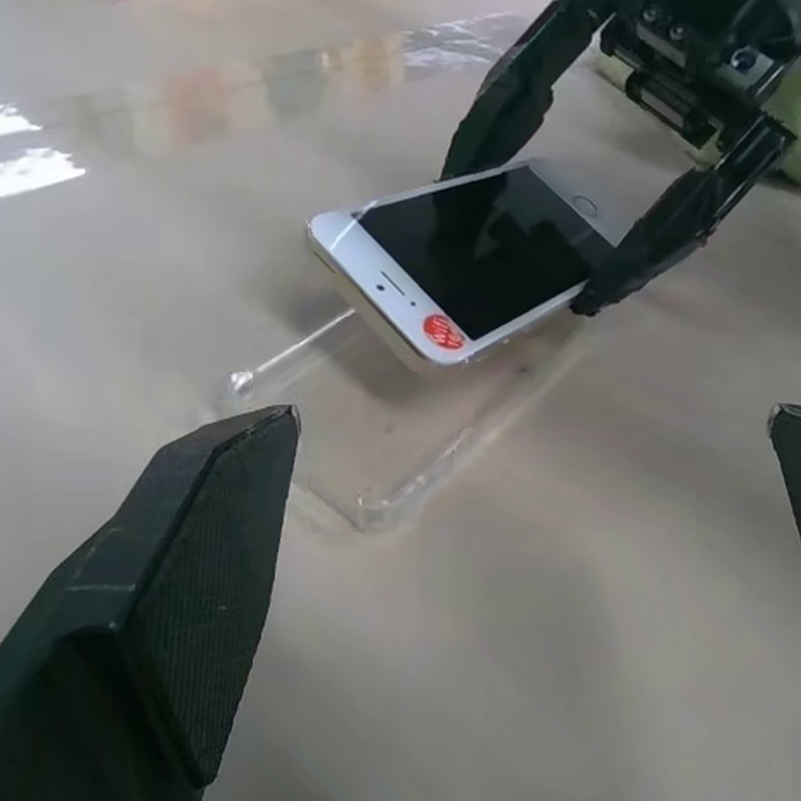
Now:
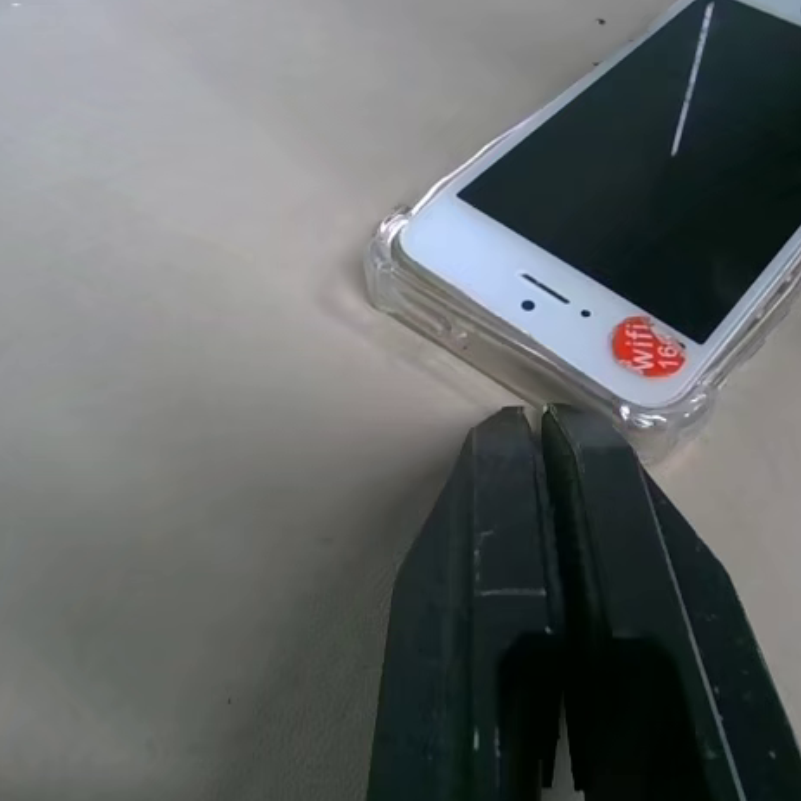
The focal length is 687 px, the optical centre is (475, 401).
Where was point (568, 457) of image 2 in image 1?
on the gripper
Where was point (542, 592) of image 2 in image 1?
on the gripper
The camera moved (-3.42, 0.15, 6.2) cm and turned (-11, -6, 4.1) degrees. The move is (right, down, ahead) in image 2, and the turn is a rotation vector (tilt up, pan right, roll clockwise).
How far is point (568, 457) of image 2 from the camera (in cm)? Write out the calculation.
In image 1: it moves with the camera, so can't triangulate
Depth: about 7.9 cm
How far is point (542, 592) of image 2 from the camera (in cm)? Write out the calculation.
In image 1: it moves with the camera, so can't triangulate
Depth: about 5.9 cm
